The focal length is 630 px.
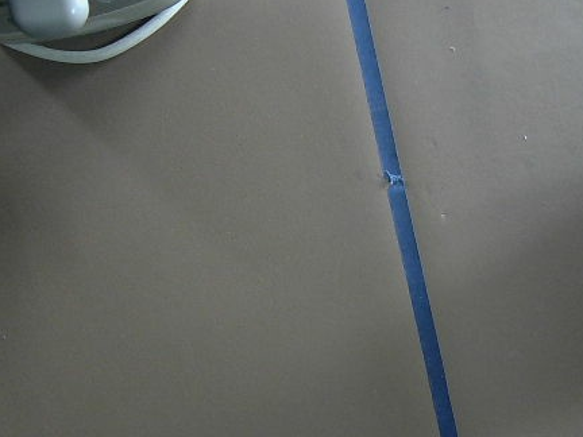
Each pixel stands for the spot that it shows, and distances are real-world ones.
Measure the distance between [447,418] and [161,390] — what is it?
0.536 feet

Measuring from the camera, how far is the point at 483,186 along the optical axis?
0.343 metres

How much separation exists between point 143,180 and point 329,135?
0.354 feet

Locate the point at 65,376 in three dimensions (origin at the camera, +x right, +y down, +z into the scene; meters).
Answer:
(-0.128, 0.090, 0.373)

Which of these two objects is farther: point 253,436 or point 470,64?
point 253,436

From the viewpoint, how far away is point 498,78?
1.111 feet

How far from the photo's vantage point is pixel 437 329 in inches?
13.80

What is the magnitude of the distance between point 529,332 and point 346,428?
0.384ft

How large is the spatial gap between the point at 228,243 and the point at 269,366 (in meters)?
0.073

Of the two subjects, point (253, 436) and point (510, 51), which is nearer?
point (510, 51)

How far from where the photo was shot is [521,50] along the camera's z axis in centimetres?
33.6

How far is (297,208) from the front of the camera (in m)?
0.354

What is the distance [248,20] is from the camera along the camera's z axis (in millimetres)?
350

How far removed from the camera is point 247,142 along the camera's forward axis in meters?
0.355

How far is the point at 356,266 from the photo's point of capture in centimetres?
35.3

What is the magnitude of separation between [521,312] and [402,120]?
12.7cm

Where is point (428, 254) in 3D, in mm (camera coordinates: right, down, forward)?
(77, 20, 349)

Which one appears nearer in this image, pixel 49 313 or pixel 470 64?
pixel 470 64

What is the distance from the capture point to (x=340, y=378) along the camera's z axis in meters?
0.357

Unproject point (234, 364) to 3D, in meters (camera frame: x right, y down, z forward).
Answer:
(-0.032, 0.083, 0.363)

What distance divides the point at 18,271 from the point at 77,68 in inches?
4.74
